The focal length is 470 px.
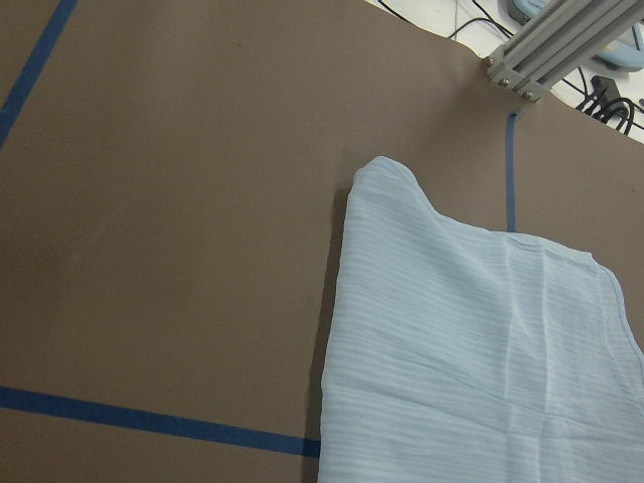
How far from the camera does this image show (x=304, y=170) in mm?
359

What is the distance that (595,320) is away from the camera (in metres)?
0.43

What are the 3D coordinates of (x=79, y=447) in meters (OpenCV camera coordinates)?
(-0.126, 0.105, 0.242)

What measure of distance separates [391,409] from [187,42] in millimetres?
304

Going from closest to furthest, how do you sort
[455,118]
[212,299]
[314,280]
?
[212,299], [314,280], [455,118]

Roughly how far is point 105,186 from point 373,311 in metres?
0.20

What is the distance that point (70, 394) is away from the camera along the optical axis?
0.815 feet

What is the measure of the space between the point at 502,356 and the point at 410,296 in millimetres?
94

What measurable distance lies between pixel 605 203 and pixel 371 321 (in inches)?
13.06

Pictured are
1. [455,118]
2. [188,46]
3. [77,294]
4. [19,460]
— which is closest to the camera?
[19,460]

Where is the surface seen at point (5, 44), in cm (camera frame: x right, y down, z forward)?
(-20.3, -12.8, 29.7)

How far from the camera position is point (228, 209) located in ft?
1.05

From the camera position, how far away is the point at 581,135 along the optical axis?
1.718 ft

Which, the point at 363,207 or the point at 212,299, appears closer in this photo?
the point at 212,299

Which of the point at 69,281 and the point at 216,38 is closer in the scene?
the point at 69,281

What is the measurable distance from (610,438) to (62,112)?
483 millimetres

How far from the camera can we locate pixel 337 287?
32.9cm

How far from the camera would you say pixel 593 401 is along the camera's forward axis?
1.297 ft

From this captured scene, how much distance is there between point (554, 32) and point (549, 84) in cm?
6.3

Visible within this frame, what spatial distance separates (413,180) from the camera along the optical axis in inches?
14.46

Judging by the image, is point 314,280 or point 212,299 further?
point 314,280

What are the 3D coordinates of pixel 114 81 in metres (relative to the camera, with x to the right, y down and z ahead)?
(-0.142, -0.112, 0.319)

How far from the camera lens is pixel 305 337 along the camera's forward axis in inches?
12.36
